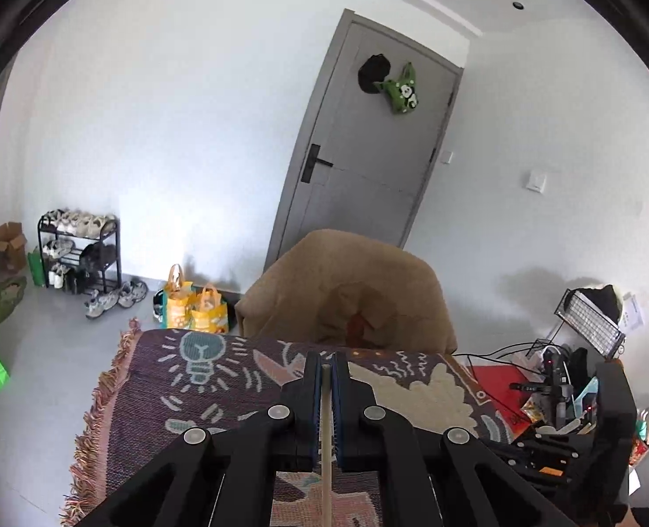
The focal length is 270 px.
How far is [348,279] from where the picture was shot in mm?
672

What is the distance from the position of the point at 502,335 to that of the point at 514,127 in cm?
100.3

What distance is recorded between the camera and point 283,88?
1263 millimetres

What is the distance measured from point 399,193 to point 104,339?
1941mm

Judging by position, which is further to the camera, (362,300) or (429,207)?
(429,207)

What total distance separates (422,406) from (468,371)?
21.8 centimetres

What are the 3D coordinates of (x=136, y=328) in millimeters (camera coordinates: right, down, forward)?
(-318, 101, 367)

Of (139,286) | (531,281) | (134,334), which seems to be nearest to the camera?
(134,334)

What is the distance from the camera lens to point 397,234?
1793 millimetres

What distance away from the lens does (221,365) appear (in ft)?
1.231

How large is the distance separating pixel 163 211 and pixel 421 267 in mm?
1451

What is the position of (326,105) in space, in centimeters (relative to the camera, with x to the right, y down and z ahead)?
(1.3, -89.6, 134.1)

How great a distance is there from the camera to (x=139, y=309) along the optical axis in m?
1.350

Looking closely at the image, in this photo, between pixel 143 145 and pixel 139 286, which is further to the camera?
pixel 139 286

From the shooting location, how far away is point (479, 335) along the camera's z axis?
1047 mm

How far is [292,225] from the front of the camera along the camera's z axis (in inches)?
63.63

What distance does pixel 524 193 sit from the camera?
92.2 centimetres

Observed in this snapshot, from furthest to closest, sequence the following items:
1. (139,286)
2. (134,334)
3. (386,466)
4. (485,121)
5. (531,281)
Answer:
1. (139,286)
2. (485,121)
3. (531,281)
4. (134,334)
5. (386,466)

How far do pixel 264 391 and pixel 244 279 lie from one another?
1.419m

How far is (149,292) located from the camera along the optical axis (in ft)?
5.001

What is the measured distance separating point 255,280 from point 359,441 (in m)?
1.723

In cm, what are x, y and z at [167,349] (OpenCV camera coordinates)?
(-25.2, 13.1, 36.5)
